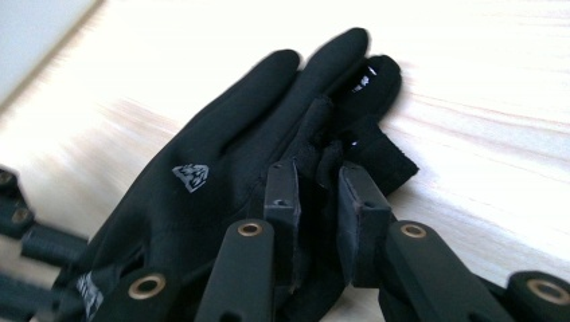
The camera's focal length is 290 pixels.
Operator: the white logo seen at (192, 172) how wide
Give it in centimetres. Roughly is fine. Leave out the unit.
Robot: 1
Operator: Report the depth value at the white logo seen at (192, 172). Give it in centimetres. Roughly is fine. Leave out the unit.
Robot: 14
